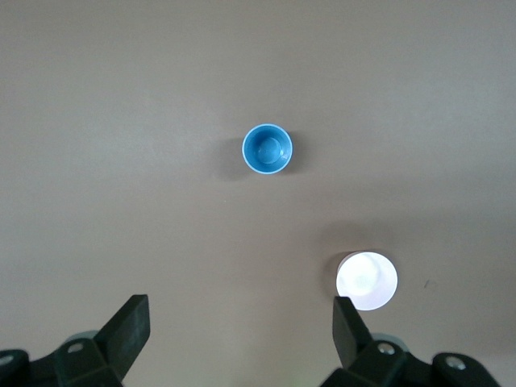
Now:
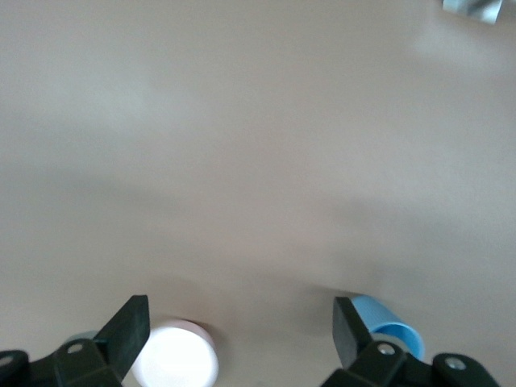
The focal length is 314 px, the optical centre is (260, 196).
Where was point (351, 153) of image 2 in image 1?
[438, 81]
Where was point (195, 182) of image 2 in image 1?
[331, 144]
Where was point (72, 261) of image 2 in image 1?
[258, 235]
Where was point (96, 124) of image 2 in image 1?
[247, 128]
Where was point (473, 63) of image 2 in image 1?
out of view
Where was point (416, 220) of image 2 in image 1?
[504, 112]
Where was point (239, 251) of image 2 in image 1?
[379, 183]
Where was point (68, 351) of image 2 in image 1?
on the gripper
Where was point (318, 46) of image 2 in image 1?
[388, 13]
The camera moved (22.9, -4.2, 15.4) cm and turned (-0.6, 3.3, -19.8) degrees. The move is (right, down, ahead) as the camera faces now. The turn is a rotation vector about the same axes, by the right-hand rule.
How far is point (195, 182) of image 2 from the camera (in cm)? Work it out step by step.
In image 1: (331, 144)
Lens distortion: small
Without the rotation = (331, 144) rotated by (0.6, -3.3, 19.8) degrees = (326, 165)
Shift in x = 326 - 195 = 131 px
Pixels from centre = 326 - 260 = 66 px
Depth = (focal length * move right - pixels from centre * move ahead) / shift = (314 * 22.9 - 66 * 15.4) / 131 = (7190.6 - 1016.4) / 131 = 6174.2 / 131 = 47.1 cm
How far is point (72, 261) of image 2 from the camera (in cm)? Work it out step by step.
In image 1: (258, 235)
Lens distortion: small
Without the rotation = (258, 235) rotated by (0.6, -3.3, 19.8) degrees = (228, 226)
Shift in x = 228 - 72 = 156 px
Pixels from centre = 228 - 260 = -32 px
Depth = (focal length * move right - pixels from centre * move ahead) / shift = (314 * 22.9 - (-32) * 15.4) / 156 = (7190.6 - (-492.8)) / 156 = 7683.4 / 156 = 49.3 cm
